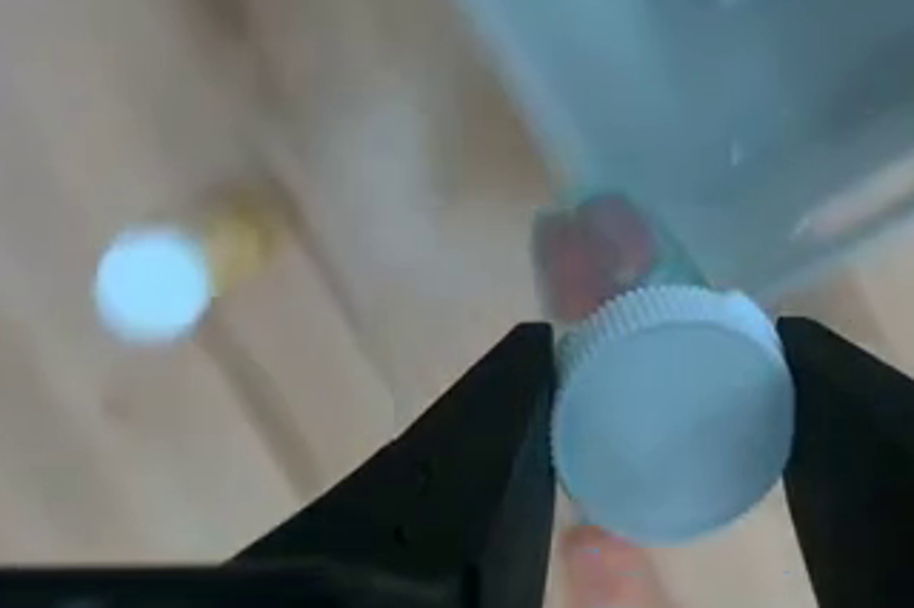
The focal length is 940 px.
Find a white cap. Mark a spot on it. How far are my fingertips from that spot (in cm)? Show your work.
Where the fingertips would meet: pixel (685, 370), depth ≈ 10.9 cm
White cap: pixel (672, 421), depth ≈ 9.1 cm
Forward = object depth − fingertip depth = 9.1 − 10.9 = -1.8 cm
Right of the fingertips ≈ -0.3 cm
Down from the fingertips ≈ 0.2 cm
Total distance = √(forward² + right² + down²) = √((-1.8)² + (-0.3)² + 0.2²) = 1.8 cm
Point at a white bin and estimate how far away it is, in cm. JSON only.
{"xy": [786, 115], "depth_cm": 27.9}
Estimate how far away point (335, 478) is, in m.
0.293
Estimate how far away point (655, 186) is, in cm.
28.2
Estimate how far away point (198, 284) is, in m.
0.225
